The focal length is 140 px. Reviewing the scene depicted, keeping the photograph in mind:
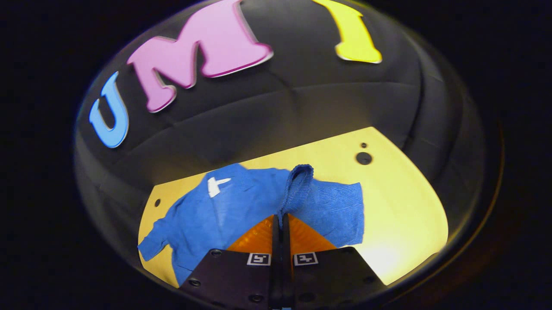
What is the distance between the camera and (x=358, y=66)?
23.4 centimetres

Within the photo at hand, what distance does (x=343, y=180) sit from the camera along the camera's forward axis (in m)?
0.312

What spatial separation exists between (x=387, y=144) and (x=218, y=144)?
1.786 feet

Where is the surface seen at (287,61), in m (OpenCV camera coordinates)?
(0.022, -0.237, 0.227)

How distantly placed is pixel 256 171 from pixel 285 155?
0.109 meters

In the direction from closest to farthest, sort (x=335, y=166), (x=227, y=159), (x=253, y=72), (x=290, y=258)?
1. (x=290, y=258)
2. (x=253, y=72)
3. (x=335, y=166)
4. (x=227, y=159)

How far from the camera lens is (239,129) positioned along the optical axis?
0.365m

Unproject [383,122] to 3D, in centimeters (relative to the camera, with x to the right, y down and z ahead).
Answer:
(41.4, -16.0, 41.1)

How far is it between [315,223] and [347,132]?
399 millimetres

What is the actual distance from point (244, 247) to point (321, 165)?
33.3cm

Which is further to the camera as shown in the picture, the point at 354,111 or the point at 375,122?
the point at 375,122

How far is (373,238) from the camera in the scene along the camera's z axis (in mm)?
179

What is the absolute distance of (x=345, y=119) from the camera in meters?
0.386

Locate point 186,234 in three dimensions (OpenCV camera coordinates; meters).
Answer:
(-0.248, 0.235, 0.263)

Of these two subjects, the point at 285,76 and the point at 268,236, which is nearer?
the point at 268,236

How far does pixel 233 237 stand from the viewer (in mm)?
239

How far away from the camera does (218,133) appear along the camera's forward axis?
14.22 inches

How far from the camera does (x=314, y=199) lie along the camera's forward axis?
0.195m

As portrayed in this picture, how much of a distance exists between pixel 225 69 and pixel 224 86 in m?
0.046

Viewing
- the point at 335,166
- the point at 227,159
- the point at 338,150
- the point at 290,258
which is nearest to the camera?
the point at 290,258

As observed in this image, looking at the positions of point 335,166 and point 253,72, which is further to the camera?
point 335,166

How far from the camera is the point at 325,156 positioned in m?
0.393

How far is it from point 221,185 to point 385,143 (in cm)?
55.2
